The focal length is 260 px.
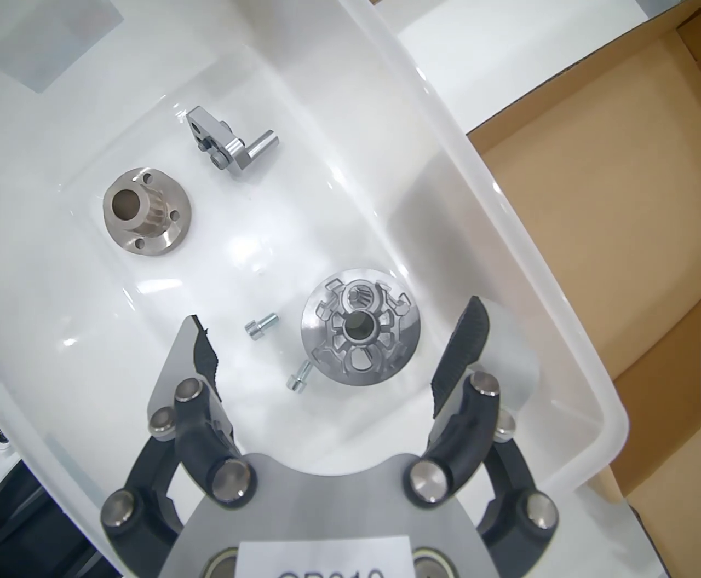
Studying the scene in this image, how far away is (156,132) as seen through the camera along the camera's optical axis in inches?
6.87

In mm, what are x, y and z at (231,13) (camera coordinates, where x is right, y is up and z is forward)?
(-79, 188, 166)

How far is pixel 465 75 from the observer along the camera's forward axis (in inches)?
7.15

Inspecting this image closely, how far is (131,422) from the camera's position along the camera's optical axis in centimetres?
19.4

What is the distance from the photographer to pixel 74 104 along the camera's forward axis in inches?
6.64

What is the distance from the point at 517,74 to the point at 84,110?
1.034ft

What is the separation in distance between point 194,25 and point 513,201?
0.869 ft

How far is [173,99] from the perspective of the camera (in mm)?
171

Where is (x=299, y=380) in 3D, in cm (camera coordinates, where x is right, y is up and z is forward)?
(-3.4, -7.0, 19.2)

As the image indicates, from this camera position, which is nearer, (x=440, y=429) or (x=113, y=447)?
(x=440, y=429)

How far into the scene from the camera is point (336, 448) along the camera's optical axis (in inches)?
7.82

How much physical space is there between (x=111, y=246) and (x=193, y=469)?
7.61 inches

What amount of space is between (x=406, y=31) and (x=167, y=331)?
0.917ft

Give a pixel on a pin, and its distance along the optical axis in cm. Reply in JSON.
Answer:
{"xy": [230, 143], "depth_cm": 15.3}

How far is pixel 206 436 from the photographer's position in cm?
6.7

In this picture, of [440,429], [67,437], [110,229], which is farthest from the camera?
[67,437]

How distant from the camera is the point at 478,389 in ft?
0.245

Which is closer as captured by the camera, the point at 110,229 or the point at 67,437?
the point at 110,229
